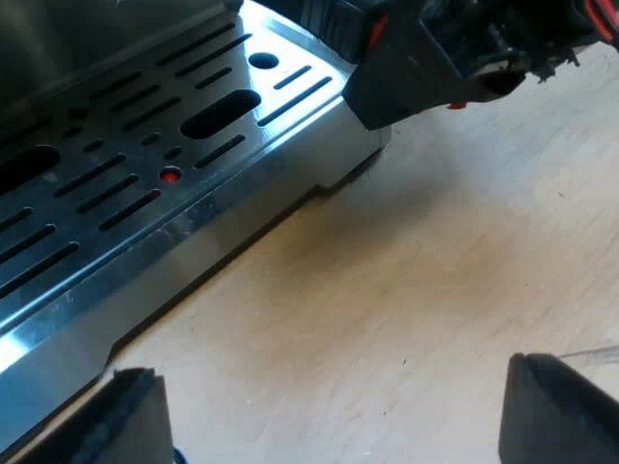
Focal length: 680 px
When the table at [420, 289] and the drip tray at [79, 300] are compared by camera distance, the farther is the table.
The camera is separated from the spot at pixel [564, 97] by 541 millimeters.
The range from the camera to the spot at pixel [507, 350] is 366 millimeters.
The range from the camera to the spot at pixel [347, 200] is 434 millimeters.
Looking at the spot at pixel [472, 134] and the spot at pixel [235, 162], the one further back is the spot at pixel [472, 134].
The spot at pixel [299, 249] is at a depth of 401 millimeters.
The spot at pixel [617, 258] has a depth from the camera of 424 millimeters.
